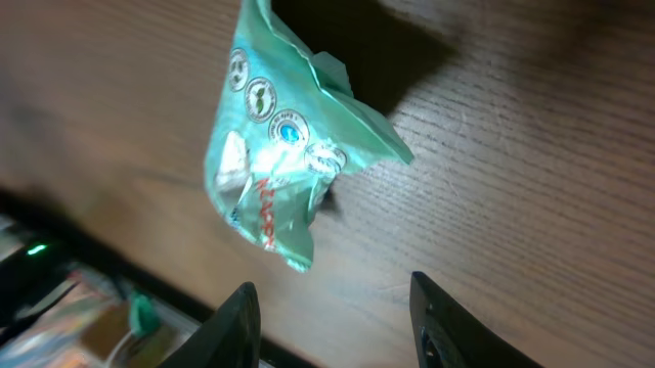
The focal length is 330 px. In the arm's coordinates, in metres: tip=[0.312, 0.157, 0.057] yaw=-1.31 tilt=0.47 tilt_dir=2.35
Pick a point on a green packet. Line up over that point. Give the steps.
Green packet: pixel (297, 134)
Going straight down, the gripper lands at: (389, 172)
Offset right in the image: about -0.023 m
Offset up in the image: about 0.034 m
Image right, in the arm's axes = (cos(yaw), sin(yaw)) = (cos(-1.31), sin(-1.31)) = (0.258, -0.966)
Image up, in the arm's axes = (-sin(yaw), cos(yaw)) = (0.966, 0.258)
Move = offset right * image right + offset up * image up = -0.023 * (0.258, -0.966) + 0.034 * (0.966, 0.258) = (0.027, 0.031) m
Target = tip + move = (0.312, 0.157) + (0.027, 0.031) = (0.339, 0.188) m
Length of the move = sqrt(0.027^2 + 0.031^2) = 0.041 m
Lined up to begin with (within 0.02 m)? 0.041 >= 0.02, so no
